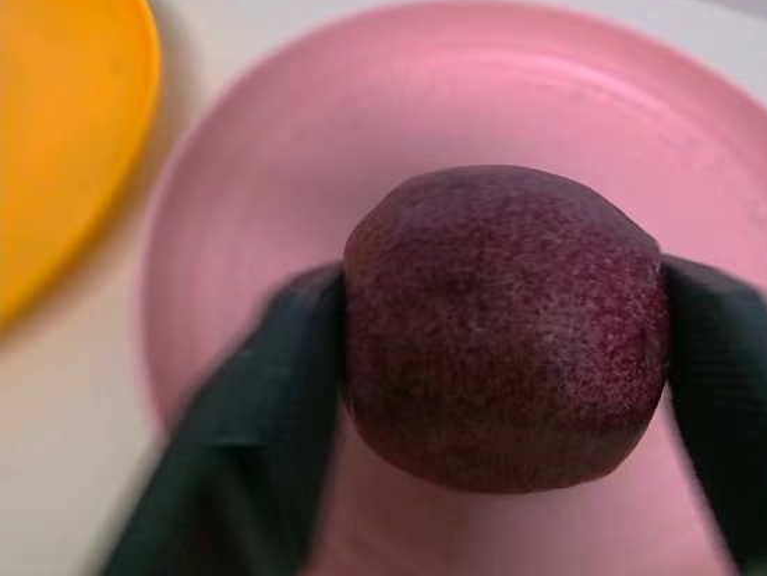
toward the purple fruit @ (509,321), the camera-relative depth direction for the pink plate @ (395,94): closer
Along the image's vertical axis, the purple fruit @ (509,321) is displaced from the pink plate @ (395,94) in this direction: down.
